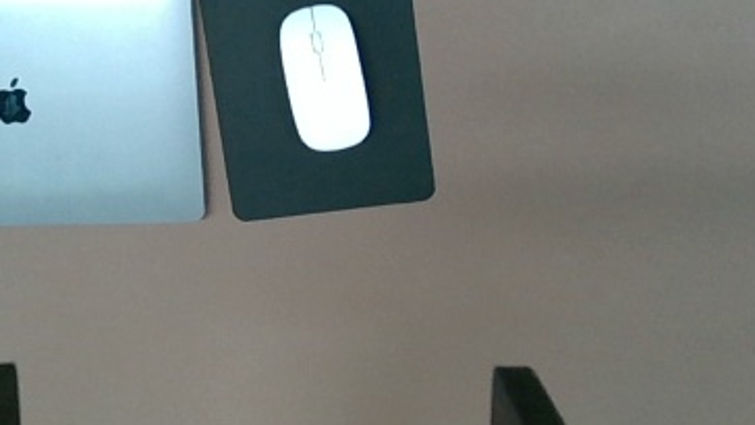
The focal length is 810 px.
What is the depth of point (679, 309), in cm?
64.6
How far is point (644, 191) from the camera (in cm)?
63.4
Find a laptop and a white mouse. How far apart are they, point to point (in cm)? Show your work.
Laptop: at (5, 94), depth ≈ 64.3 cm
White mouse: at (320, 48), depth ≈ 61.3 cm
Offset in the image plane ≈ 25.4 cm
Depth offset = 64.3 - 61.3 = 3.0 cm
Distance = √(offset in the image plane² + depth offset²) = √(25.4² + 3.0²) = 25.6 cm
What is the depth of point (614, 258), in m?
0.643
